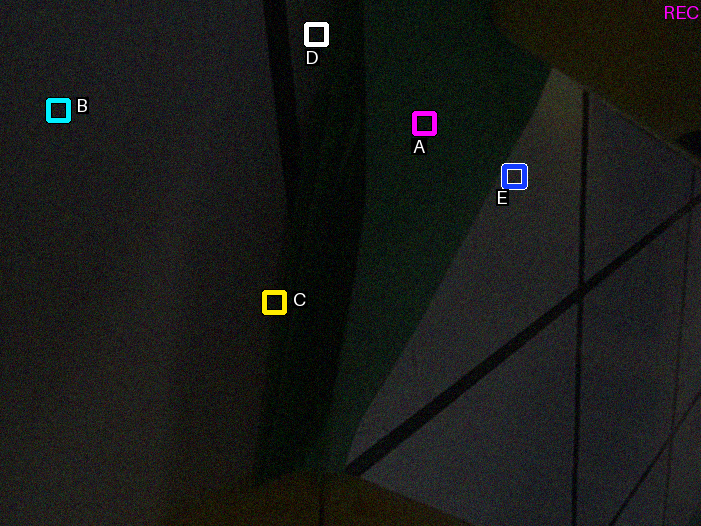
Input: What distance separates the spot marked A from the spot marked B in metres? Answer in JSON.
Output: {"estimate_m": 0.052}
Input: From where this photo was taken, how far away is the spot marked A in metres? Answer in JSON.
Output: {"estimate_m": 0.095}
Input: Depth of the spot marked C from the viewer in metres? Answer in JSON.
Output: {"estimate_m": 0.090}
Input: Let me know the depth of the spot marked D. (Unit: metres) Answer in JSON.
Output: {"estimate_m": 0.089}
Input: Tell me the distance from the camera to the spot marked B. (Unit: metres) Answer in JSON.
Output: {"estimate_m": 0.063}
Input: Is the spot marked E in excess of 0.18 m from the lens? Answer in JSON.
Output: {"estimate": false}
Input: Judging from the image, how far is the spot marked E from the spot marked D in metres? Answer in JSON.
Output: {"estimate_m": 0.064}
